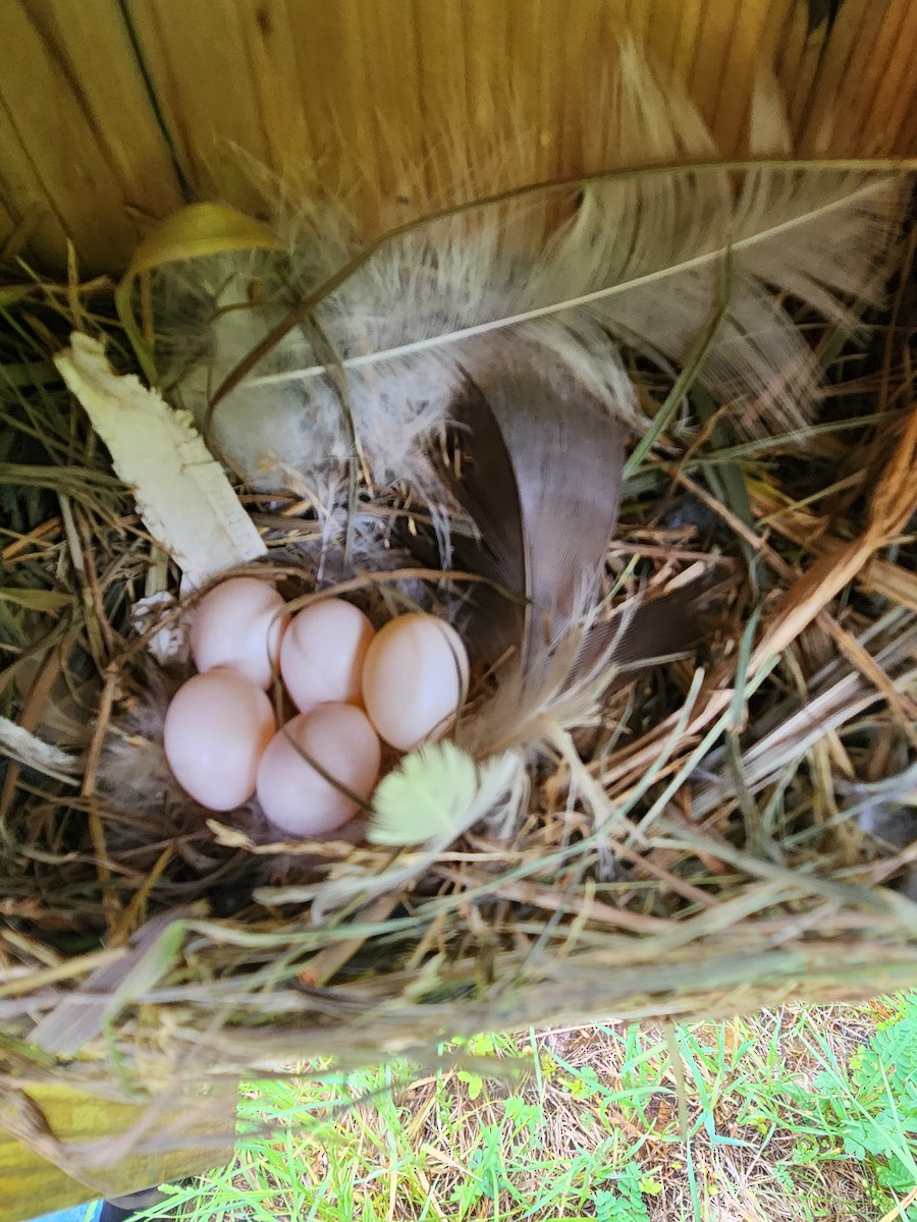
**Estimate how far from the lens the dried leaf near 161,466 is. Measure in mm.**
165

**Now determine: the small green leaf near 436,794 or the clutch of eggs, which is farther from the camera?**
clutch of eggs

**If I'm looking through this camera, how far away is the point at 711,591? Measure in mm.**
165

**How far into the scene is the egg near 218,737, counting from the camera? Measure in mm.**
157

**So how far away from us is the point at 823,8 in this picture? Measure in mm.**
155

